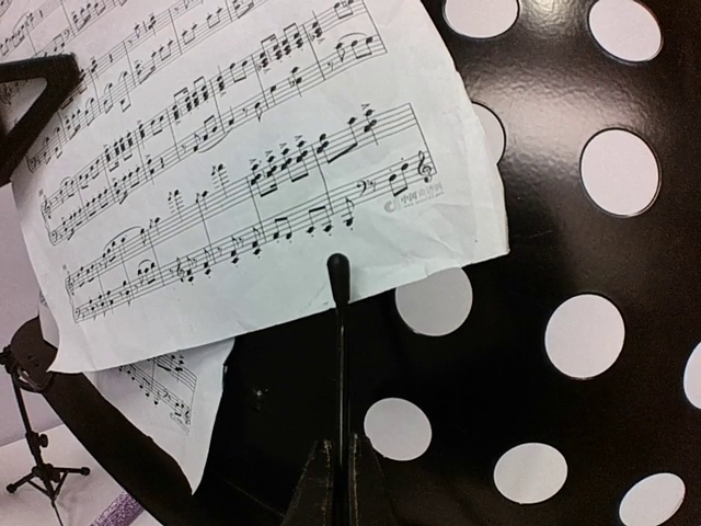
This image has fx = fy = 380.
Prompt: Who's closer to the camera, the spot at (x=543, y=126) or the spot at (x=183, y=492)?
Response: The spot at (x=543, y=126).

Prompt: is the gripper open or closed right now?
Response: closed

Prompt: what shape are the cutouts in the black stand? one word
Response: round

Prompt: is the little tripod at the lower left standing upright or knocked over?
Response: standing upright

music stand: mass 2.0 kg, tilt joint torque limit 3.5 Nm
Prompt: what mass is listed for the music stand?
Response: 2.0 kg

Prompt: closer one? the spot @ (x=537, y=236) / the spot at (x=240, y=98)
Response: The spot @ (x=537, y=236).

